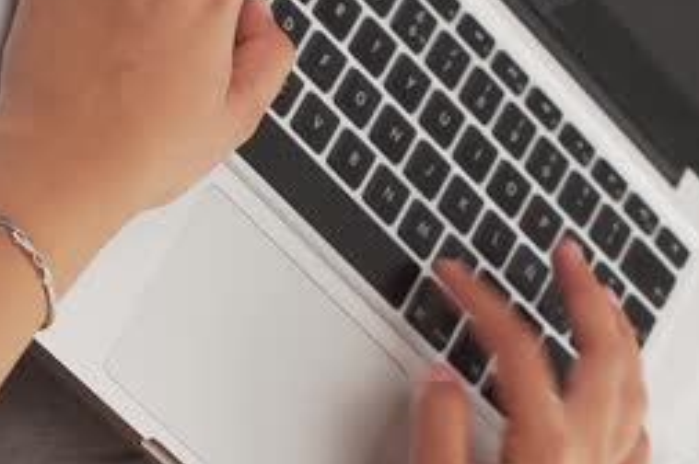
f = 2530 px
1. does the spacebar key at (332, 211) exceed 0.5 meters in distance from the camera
Yes.
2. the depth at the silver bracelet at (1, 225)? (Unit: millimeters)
868 millimeters.
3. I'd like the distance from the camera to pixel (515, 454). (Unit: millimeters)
992 millimeters.
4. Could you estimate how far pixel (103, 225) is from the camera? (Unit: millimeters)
896 millimeters.
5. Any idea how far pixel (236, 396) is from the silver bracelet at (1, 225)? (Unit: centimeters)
12.5 centimeters.
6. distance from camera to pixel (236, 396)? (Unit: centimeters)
94.3 centimeters.
